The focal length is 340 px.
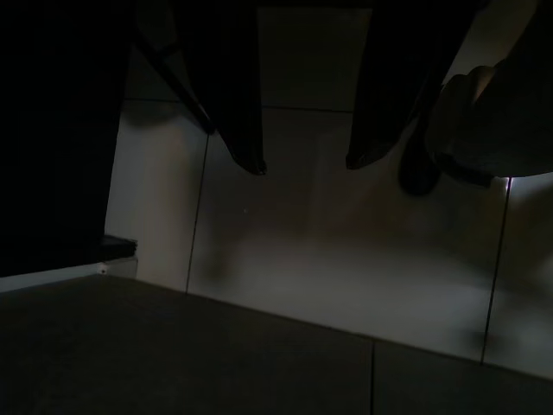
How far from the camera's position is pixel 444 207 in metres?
0.569

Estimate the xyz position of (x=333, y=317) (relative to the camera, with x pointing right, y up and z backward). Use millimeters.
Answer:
(102, -184, -604)

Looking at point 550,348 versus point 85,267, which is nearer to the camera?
point 550,348

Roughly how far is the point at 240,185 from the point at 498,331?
0.506 metres

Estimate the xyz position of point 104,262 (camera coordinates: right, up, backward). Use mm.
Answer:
(-360, -102, -715)

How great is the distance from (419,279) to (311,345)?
0.702 feet

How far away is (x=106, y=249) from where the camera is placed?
692mm

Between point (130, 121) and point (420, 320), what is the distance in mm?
707

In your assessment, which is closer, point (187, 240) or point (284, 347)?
point (284, 347)

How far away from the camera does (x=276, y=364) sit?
0.451 m

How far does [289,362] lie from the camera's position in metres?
0.464

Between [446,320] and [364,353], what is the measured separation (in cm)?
15.1

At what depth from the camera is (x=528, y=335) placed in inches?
20.76

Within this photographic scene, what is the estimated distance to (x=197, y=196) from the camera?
0.703 meters

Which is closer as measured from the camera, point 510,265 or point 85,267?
point 510,265

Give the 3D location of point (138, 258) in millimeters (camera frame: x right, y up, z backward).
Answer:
(-292, -97, -728)

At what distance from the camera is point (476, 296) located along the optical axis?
1.791ft

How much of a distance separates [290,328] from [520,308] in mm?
369

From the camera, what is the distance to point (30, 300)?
0.540 meters

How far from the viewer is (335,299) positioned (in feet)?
1.994

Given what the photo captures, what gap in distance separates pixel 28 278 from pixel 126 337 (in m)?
0.274
